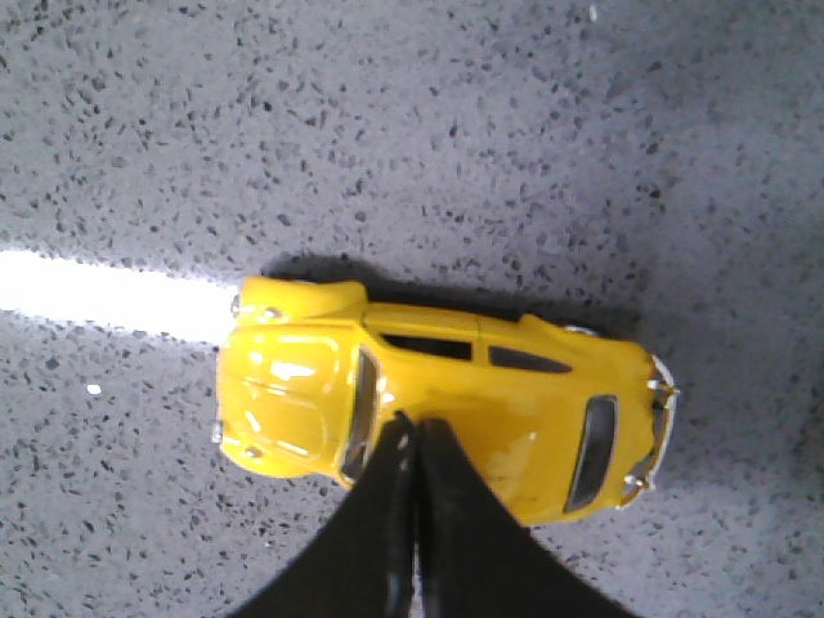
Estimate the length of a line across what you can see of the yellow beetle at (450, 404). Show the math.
True size: about 10.4 cm
Edges: (219, 361), (665, 444)
Apparent size = sqrt((665 - 219)^2 + (444 - 361)^2) = 454 px
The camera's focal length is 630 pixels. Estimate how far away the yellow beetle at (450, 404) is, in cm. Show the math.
Distance = focal length * true size / apparent size = 630 * 10.4 / 454 = 14.4 cm
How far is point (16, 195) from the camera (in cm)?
16.2
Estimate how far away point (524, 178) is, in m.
0.159
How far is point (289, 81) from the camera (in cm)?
15.6
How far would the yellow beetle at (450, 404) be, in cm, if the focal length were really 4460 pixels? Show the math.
Distance = focal length * true size / apparent size = 4460 * 10.4 / 454 = 102.2 cm
